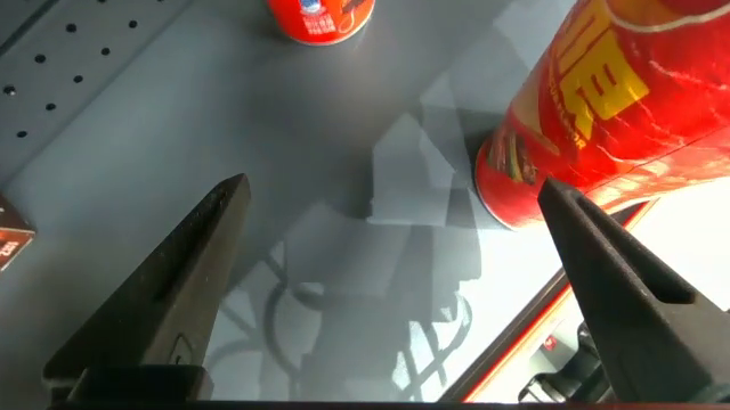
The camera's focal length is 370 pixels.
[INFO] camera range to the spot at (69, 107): 9.5 inches
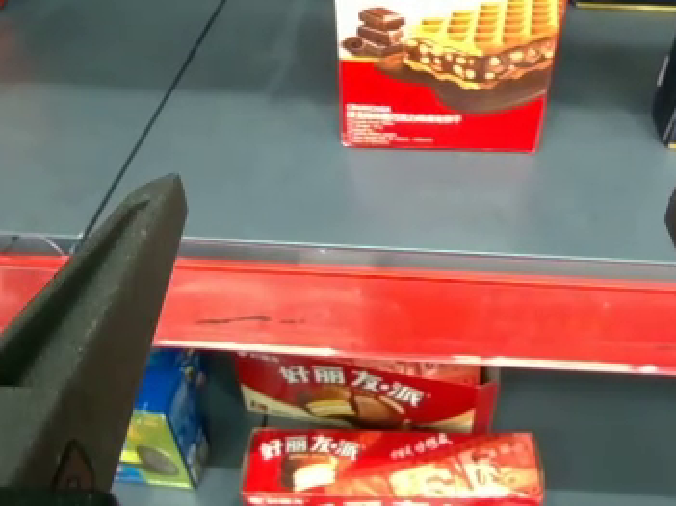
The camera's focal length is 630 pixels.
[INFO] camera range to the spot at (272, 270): 10.7 inches
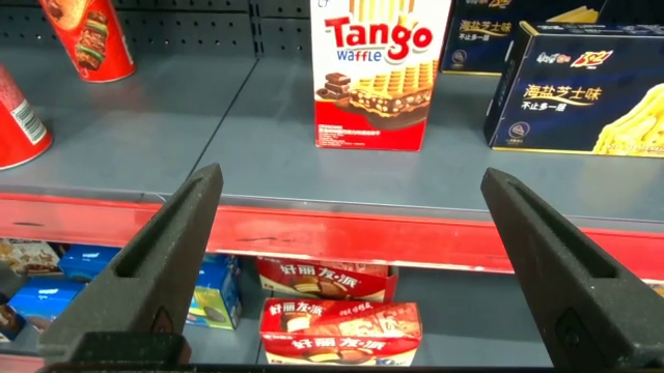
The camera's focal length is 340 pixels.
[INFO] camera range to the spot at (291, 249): 11.1 inches
